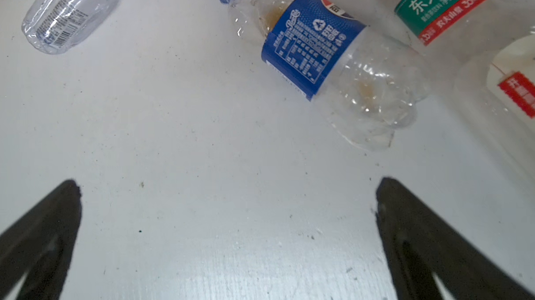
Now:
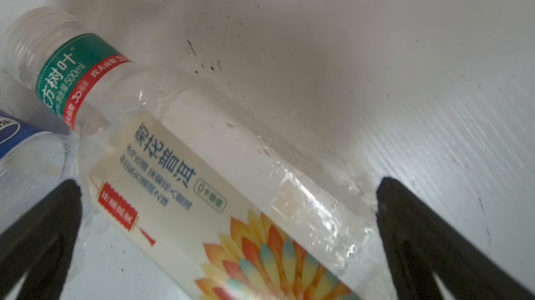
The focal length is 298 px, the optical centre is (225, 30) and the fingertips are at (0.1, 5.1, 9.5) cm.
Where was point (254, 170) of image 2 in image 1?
out of view
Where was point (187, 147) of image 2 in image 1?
out of view
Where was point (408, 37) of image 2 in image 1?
out of view
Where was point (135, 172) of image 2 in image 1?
out of view
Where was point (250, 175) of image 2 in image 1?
out of view
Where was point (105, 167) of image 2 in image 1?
[514, 61]
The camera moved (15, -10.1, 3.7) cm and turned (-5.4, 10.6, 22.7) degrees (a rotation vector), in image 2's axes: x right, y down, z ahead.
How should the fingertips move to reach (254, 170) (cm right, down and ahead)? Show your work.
Match in image 1: out of view, so can't triangulate
Depth by eye ≈ 11.3 cm
Right of the camera ≈ 1.1 cm
Down from the camera ≈ 5.0 cm
From the fingertips = (right, down, depth) − fingertips = (1.1, 5.0, 11.3) − (0.1, 5.1, 9.5) = (1.0, -0.1, 1.8) cm
Between the fingers? no
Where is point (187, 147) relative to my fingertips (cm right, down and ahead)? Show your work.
Match in image 1: out of view, so can't triangulate
Depth by eye ≈ 11.7 cm
Right of the camera ≈ -1.5 cm
Down from the camera ≈ 4.3 cm
From the fingertips = (right, down, depth) − fingertips = (-1.5, 4.3, 11.7) − (0.1, 5.1, 9.5) = (-1.6, -0.8, 2.2) cm
Between the fingers? no
